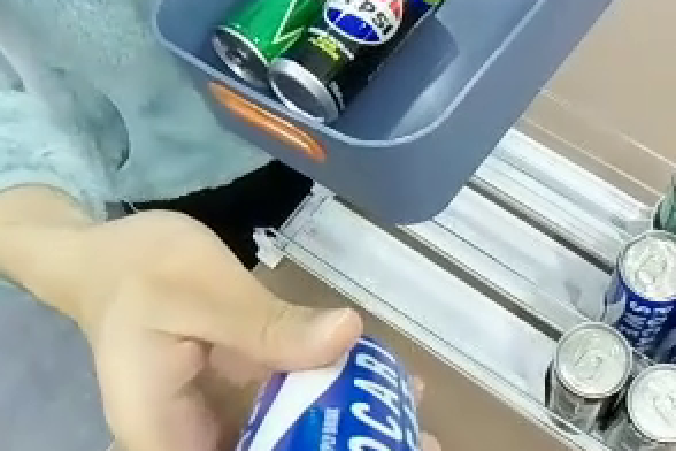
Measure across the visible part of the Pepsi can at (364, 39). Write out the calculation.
True span: about 5.0 cm
Endpoints: (326, 4), (387, 60)
Span in pixels = sqrt((387 - 326)^2 + (60 - 4)^2) = 83 px
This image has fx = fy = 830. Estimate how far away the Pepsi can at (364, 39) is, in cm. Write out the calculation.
Distance from the camera = focal length * true span / span in pixels = 830 * 5.0 / 83 = 50.0 cm
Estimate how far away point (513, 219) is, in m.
0.70
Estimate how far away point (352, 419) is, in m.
0.21
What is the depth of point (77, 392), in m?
1.68
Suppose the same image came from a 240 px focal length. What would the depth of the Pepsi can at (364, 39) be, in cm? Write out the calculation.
Distance from the camera = focal length * true span / span in pixels = 240 * 5.0 / 83 = 14.5 cm
